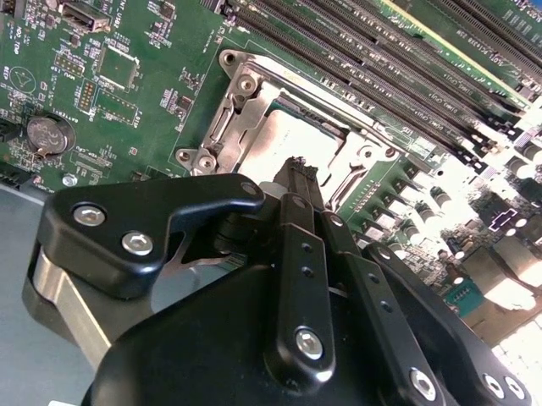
[request] Determine the distance from the spot at 324,113 to the spot at 319,247.
(a) 30.8 cm
(b) 16.1 cm
(c) 8.5 cm
[reply] c
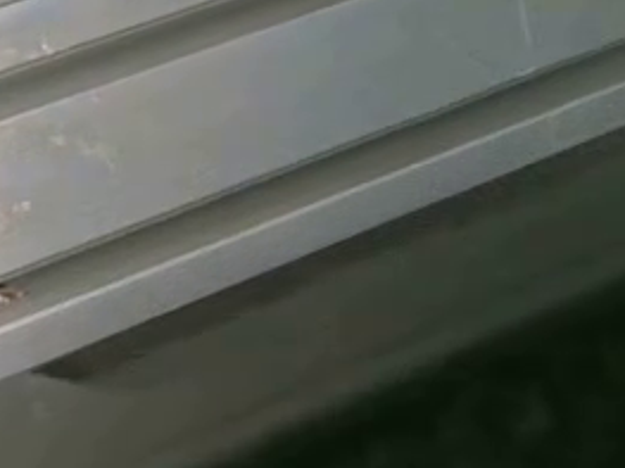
[request] Determine the distance from the spot at 310,146 to the spot at 248,60.
(a) 2.3 cm
(b) 4.6 cm
(c) 1.2 cm
[reply] a
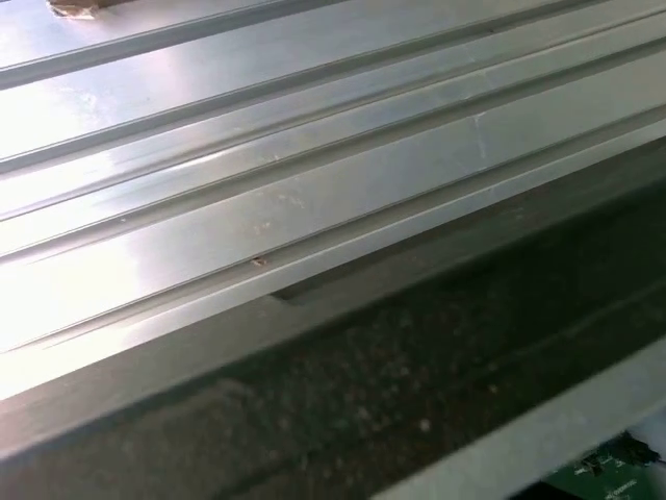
[request] Determine the distance from the spot at 244,16 to the spot at 98,59.
(a) 5.1 cm
(b) 7.1 cm
[reply] b
